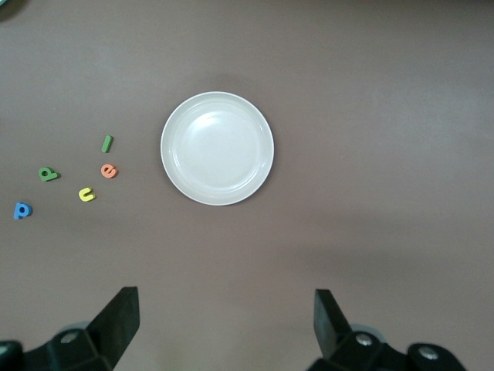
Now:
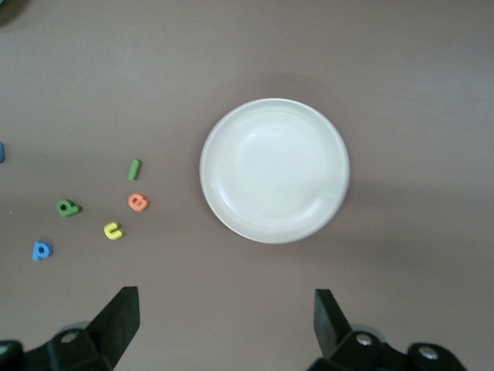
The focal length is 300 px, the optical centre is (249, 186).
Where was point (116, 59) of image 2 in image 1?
[96, 55]
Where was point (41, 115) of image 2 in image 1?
[30, 96]
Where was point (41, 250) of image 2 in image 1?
[22, 209]
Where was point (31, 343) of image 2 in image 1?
[7, 294]
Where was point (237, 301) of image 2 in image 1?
[188, 255]
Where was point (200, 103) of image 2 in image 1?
[162, 93]
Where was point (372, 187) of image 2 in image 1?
[294, 164]
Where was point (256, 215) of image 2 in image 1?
[204, 183]
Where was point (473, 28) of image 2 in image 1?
[364, 50]
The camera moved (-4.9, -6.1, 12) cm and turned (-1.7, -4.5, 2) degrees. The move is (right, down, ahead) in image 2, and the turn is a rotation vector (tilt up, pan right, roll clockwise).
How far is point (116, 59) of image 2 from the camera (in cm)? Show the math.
Same point in image 1: (96, 55)
Lens distortion: small
With the camera's turn undone = (96, 55) rotated by (1.7, 4.5, -2) degrees = (118, 54)
Disparity in y = 54 - 59 = -5 px, too small to triangulate
Depth ≈ 41.4 cm
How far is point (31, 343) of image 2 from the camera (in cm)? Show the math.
Same point in image 1: (7, 294)
Lens distortion: small
With the camera's turn undone = (7, 294) rotated by (1.7, 4.5, -2) degrees = (49, 286)
Disparity in y = 286 - 343 = -57 px
Pixels from centre = 286 - 186 = 100 px
Depth = (focal length · move down - pixels from centre · move ahead) / disparity = (300 · (-6.1) - 100 · 12) / (-57) = (-1830 - 1200) / (-57) = -3030 / (-57) = 53.2 cm
